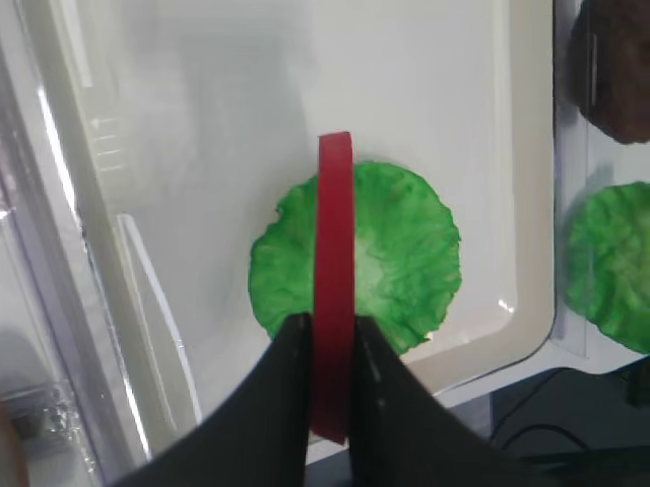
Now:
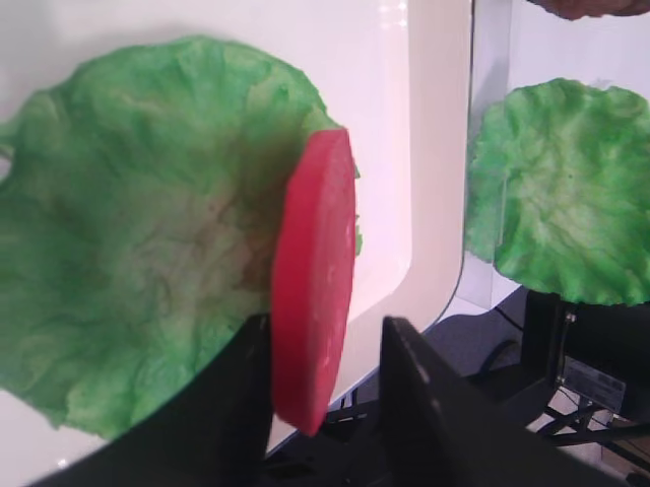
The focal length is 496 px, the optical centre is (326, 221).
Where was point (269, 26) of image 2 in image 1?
[410, 150]
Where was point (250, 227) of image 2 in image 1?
[385, 260]
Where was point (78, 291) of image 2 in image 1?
[298, 278]
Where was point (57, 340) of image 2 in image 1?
[286, 300]
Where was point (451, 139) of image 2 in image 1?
[541, 220]
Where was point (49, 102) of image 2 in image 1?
[299, 191]
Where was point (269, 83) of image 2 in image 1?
[401, 182]
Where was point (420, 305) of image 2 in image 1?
[519, 342]
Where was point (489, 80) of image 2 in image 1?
[588, 178]
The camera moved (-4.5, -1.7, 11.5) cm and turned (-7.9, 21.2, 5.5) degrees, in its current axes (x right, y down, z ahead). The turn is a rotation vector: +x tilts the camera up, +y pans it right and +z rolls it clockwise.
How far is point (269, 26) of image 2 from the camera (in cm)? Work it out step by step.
In image 1: (410, 150)
Lens distortion: small
With the camera's turn undone = (410, 150) rotated by (7.9, -21.2, -5.5) degrees = (213, 78)
Shift in x = 213 - 269 = -56 px
Pixels from centre = 213 - 326 = -113 px
Depth = (focal length * move right - pixels from centre * move ahead) / shift = (496 * (-4.5) - (-113) * 11.5) / (-56) = (-2232 - (-1299.5)) / (-56) = -932.5 / (-56) = 16.7 cm
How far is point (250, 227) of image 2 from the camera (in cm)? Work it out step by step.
In image 1: (385, 260)
Lens distortion: small
With the camera's turn undone = (385, 260) rotated by (7.9, -21.2, -5.5) degrees = (199, 194)
Shift in x = 199 - 250 = -51 px
Pixels from centre = 199 - 326 = -127 px
Depth = (focal length * move right - pixels from centre * move ahead) / shift = (496 * (-4.5) - (-127) * 11.5) / (-51) = (-2232 - (-1460.5)) / (-51) = -771.5 / (-51) = 15.1 cm
